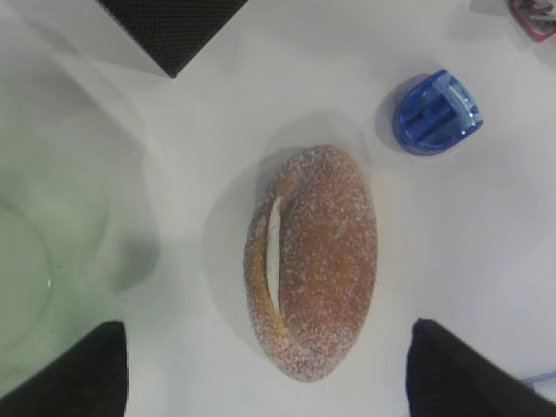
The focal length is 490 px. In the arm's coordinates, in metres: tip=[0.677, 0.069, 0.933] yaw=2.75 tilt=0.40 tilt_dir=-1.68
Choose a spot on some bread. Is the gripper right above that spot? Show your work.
Bread: pixel (308, 321)
Spot straight below the gripper: (290, 300)
Offset right in the image ~ 0.008 m
Offset up in the image ~ -0.009 m
Image right, in the arm's axes = (cos(yaw), sin(yaw)) = (cos(2.75), sin(2.75)) = (-0.924, 0.382)
Image up, in the arm's axes = (-sin(yaw), cos(yaw)) = (-0.382, -0.924)
Move = offset right * image right + offset up * image up = 0.008 * (-0.924, 0.382) + (-0.009) * (-0.382, -0.924) = (-0.004, 0.011) m
New position = tip + move = (0.677, 0.069) + (-0.004, 0.011) = (0.673, 0.080) m
Length of the move = sqrt((-0.004)**2 + 0.011**2) = 0.012 m
Lined up (within 0.02 m)? 0.012 < 0.02, so yes
